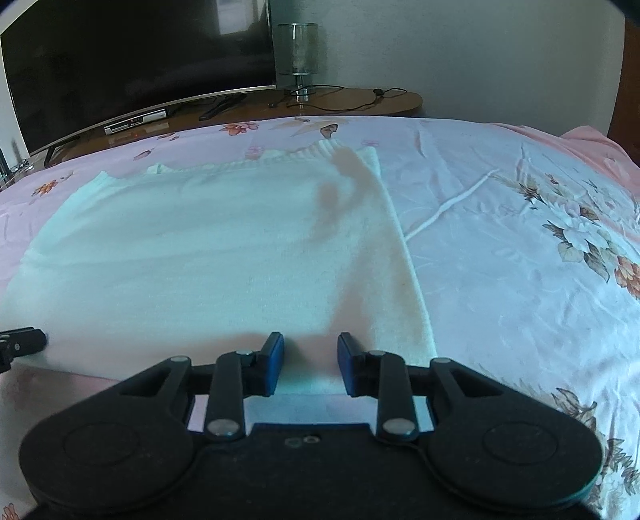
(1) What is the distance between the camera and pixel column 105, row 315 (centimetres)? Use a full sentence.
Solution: The distance from the camera to pixel column 105, row 315 is 17.8 centimetres.
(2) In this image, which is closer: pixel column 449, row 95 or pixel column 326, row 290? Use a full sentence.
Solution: Of pixel column 449, row 95 and pixel column 326, row 290, the camera is closer to pixel column 326, row 290.
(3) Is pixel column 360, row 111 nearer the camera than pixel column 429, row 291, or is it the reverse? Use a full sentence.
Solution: Comparing pixel column 360, row 111 and pixel column 429, row 291, the smaller distance from the camera belongs to pixel column 429, row 291.
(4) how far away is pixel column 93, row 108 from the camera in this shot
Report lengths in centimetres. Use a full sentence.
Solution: Pixel column 93, row 108 appears at a camera distance of 76.7 centimetres.
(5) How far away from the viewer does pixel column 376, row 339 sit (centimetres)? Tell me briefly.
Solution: The depth at pixel column 376, row 339 is 16.0 centimetres.
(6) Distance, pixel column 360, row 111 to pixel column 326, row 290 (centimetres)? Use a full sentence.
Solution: Pixel column 360, row 111 and pixel column 326, row 290 sit about 76.5 centimetres from each other.
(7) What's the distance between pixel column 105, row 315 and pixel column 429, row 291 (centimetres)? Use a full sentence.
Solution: distance from pixel column 105, row 315 to pixel column 429, row 291 is roughly 23.3 centimetres
